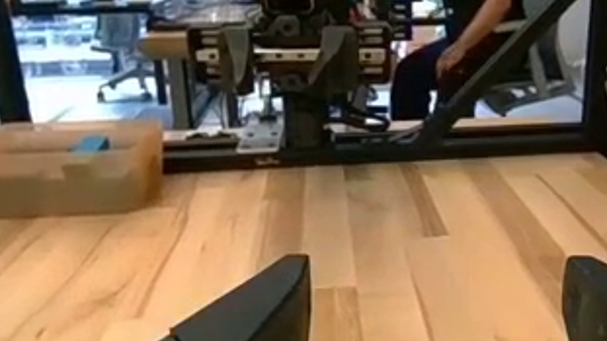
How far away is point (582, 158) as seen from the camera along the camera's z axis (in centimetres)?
66.8

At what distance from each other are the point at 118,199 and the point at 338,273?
0.901ft

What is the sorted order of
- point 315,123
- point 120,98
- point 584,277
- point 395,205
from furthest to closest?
point 120,98 → point 315,123 → point 395,205 → point 584,277

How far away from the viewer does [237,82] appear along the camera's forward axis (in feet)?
1.86

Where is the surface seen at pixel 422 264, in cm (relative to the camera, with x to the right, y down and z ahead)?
(9.3, 7.2, 47.9)

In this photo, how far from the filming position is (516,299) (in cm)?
42.1

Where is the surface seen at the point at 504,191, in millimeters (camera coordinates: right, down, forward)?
(195, 21, 591)

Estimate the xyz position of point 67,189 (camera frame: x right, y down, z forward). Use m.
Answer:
(-0.227, 0.019, 0.651)

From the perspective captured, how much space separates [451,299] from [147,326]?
207 millimetres

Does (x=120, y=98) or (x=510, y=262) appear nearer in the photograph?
(x=510, y=262)

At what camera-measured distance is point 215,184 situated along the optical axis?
0.68 metres

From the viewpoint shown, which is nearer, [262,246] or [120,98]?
[262,246]

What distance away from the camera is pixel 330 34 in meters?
0.55

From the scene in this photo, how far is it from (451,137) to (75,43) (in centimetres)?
321.0

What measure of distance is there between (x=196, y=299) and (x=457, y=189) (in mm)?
277

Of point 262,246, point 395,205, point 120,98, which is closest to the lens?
point 262,246

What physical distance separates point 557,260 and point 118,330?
0.32 meters

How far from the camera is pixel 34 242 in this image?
578 millimetres

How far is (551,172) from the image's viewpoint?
0.63 metres

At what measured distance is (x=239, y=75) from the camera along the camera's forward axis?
56.1 centimetres

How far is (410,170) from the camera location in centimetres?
67.1

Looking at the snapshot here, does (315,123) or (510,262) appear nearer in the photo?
(510,262)

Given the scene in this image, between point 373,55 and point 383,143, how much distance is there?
0.16 m
